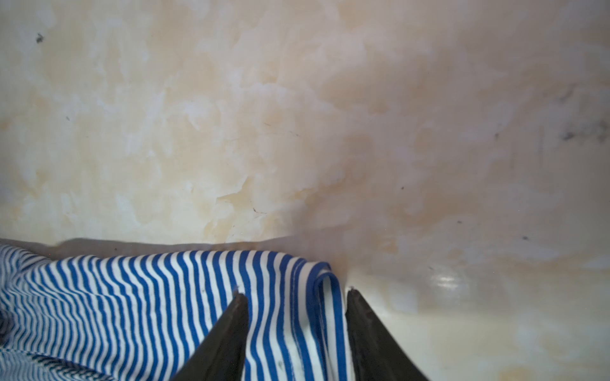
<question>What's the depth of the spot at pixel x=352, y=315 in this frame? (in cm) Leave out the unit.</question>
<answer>8.7</answer>
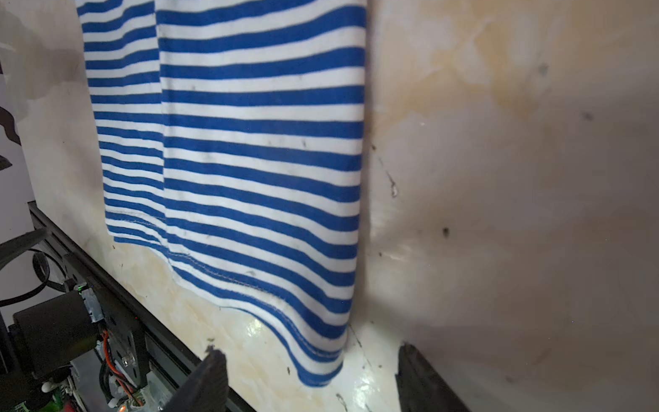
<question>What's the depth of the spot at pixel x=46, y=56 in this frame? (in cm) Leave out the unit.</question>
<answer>24.4</answer>
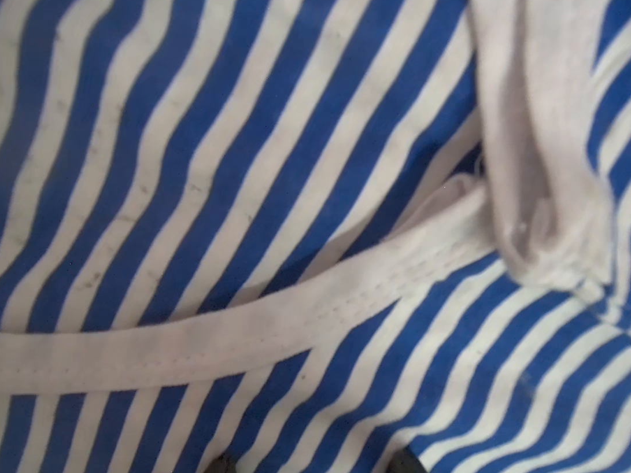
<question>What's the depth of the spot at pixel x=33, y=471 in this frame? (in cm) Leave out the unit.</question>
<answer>9.4</answer>
